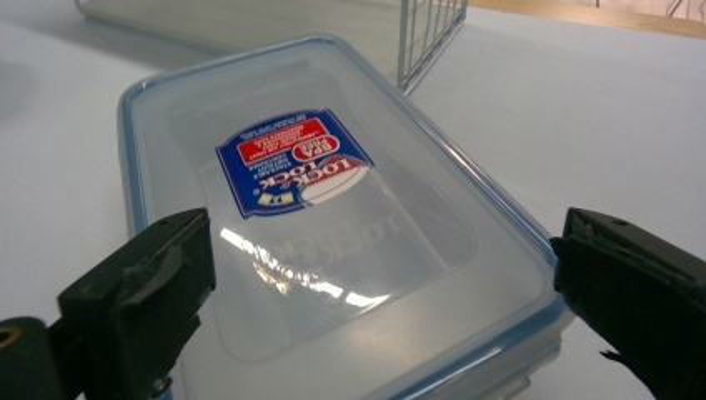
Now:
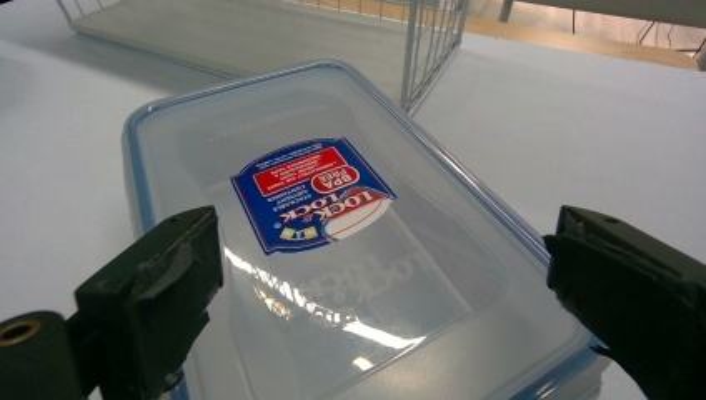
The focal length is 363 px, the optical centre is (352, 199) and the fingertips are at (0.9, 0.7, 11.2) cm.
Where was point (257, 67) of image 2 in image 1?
[254, 45]
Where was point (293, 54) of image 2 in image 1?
[293, 31]
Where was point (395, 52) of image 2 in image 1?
[395, 28]
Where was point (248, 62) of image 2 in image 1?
[248, 41]
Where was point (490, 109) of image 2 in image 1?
[491, 84]
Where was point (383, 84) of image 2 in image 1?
[380, 60]
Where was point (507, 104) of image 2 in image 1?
[509, 79]
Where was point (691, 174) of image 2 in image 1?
[695, 148]
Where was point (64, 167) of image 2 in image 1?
[70, 146]
